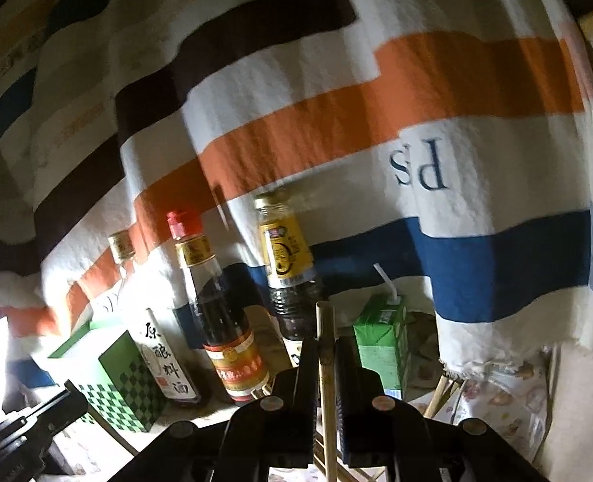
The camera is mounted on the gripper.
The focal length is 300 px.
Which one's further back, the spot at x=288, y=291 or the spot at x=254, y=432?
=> spot at x=288, y=291
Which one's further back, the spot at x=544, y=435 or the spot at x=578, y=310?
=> spot at x=544, y=435
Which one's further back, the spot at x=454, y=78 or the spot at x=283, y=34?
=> spot at x=283, y=34
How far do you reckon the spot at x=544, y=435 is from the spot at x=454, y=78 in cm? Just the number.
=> 40.5
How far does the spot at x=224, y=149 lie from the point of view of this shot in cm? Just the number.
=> 28.0
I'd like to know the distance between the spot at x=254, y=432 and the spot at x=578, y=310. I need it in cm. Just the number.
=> 26.8
